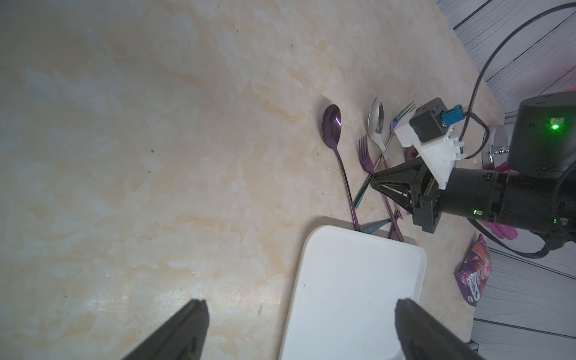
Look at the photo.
### What depth would a depth sensor at the camera report for the surface at (x=180, y=339), in inches?
roughly 3.0 in

### What depth would a depth sensor at the camera report for the surface at (x=297, y=145), in inches?
roughly 10.3 in

### What depth would a depth sensor at the camera report for the surface at (x=53, y=338), in inches?
roughly 6.1 in

### What depth would a depth sensor at the camera report for the surface at (x=397, y=17), in inches?
roughly 14.3 in

### What depth would a depth sensor at the camera report for the surface at (x=234, y=231), in inches?
roughly 8.8 in

### What depth would a depth sensor at the camera report for the surface at (x=169, y=217), in inches?
roughly 7.5 in

### How much distance separates the camera from the surface at (x=193, y=232), in inches?
roughly 8.0 in

